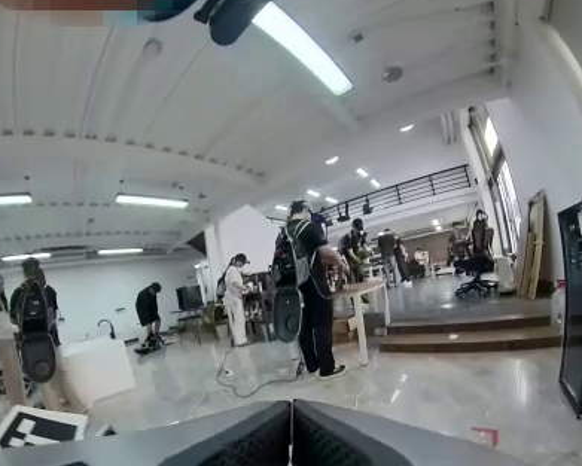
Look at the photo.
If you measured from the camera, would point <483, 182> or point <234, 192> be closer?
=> Point <234, 192>
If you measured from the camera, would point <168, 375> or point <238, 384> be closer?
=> Point <238, 384>
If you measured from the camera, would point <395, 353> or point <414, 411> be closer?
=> Point <414, 411>
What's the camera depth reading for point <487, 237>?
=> 9.1 ft
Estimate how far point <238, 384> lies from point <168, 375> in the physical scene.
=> 3.9 ft
